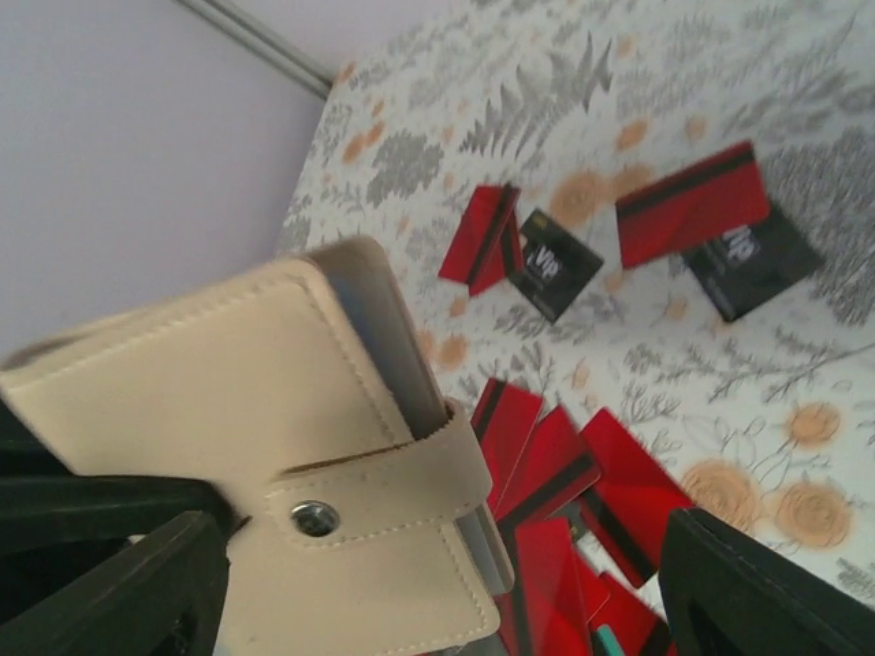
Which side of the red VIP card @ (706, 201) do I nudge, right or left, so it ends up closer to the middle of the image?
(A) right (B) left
(A)

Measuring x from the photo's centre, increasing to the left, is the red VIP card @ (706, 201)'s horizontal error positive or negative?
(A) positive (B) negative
(B)

